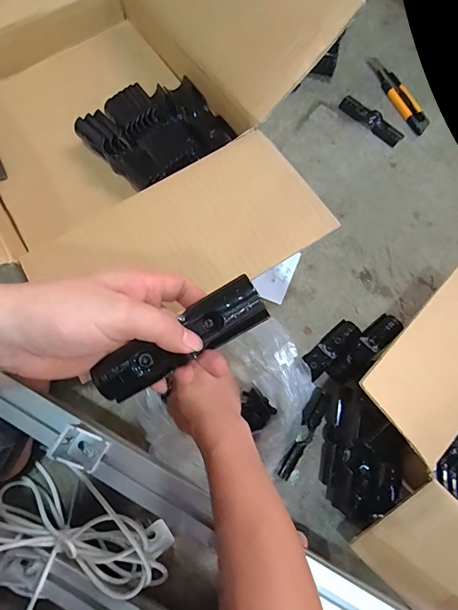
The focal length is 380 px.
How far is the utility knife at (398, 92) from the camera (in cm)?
71.6
